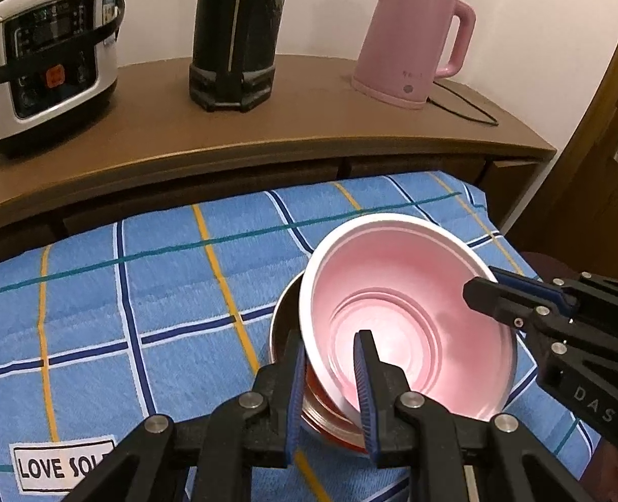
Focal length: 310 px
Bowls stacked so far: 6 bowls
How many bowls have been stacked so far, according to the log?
6 bowls

So how far away from us is the spot at (280, 315) in this picture, in inches? Digits only.
6.3

Does pixel (147, 170) appear closer to the camera than pixel (483, 140) in this picture? Write 1 for yes and 0 for no.
1

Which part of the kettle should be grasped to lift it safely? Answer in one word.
Handle

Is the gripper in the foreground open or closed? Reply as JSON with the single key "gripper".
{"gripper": "open"}

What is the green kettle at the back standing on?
The kettle is actually pink, and it stands on a brown wooden surface.

